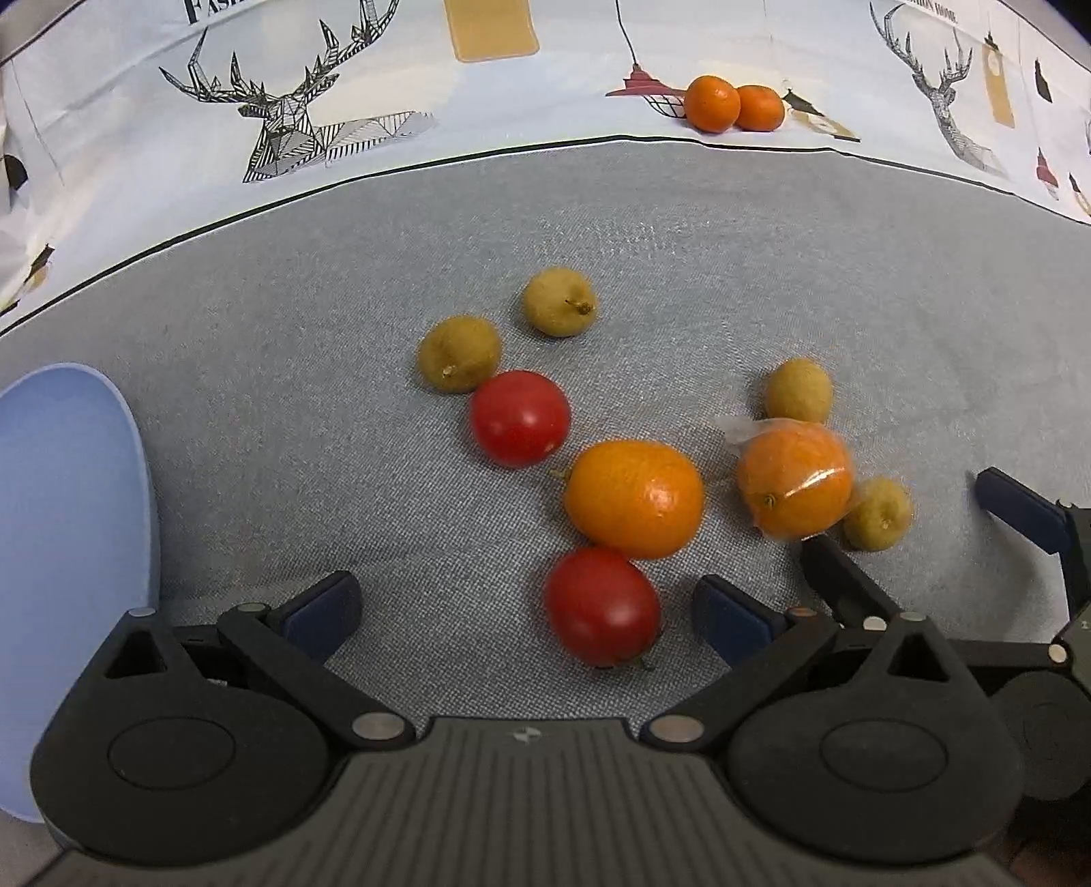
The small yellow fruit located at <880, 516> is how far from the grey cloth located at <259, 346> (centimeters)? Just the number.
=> 24.3
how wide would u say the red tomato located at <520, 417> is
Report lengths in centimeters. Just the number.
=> 2.9
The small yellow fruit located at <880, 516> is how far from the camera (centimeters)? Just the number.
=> 14.0
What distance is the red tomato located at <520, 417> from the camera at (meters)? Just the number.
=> 0.150
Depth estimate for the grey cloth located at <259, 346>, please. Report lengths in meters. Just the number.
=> 0.185
